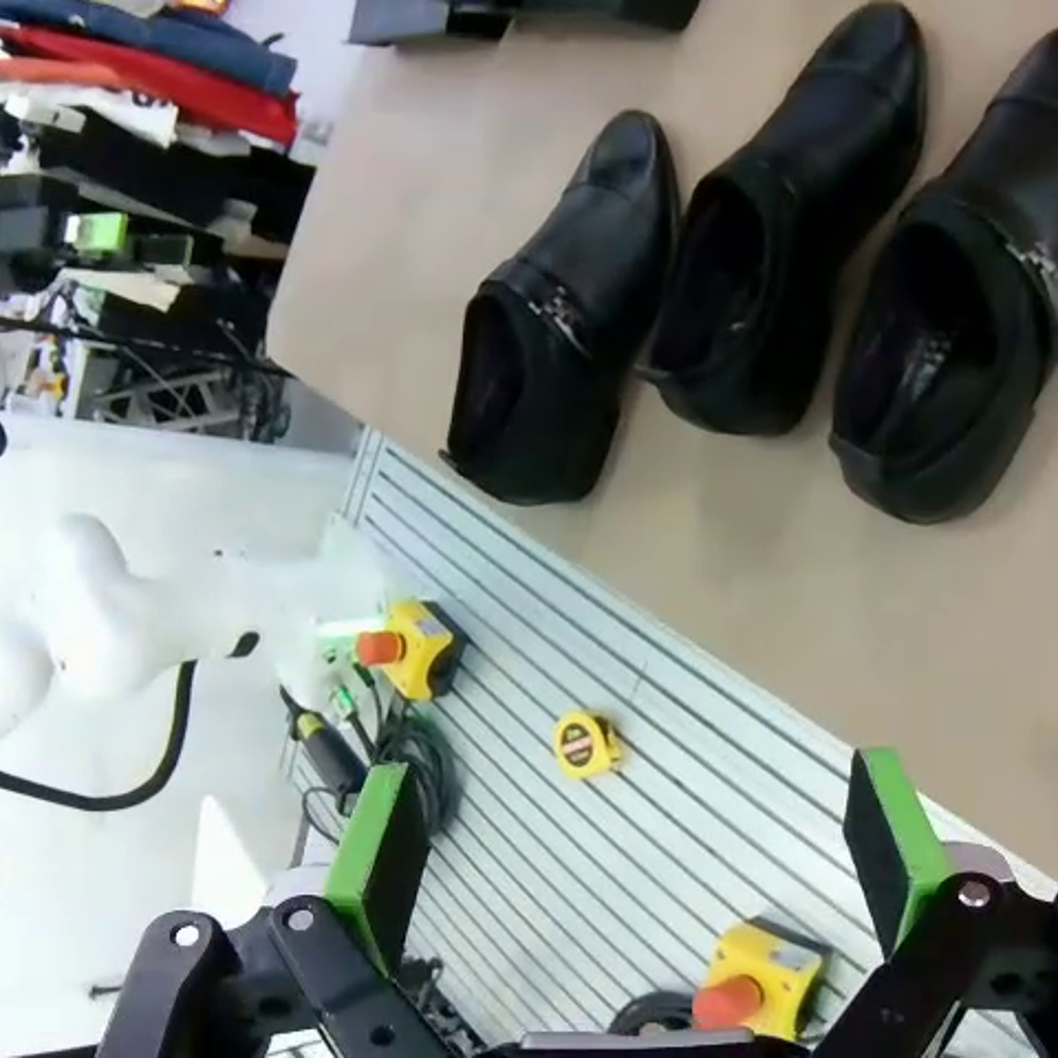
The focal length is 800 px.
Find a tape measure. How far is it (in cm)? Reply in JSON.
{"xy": [585, 739], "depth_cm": 68.3}
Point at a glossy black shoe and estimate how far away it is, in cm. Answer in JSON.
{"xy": [1010, 247], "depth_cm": 27.9}
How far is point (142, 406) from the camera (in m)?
3.018
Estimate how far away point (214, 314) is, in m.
2.503
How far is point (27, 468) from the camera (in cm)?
142.0
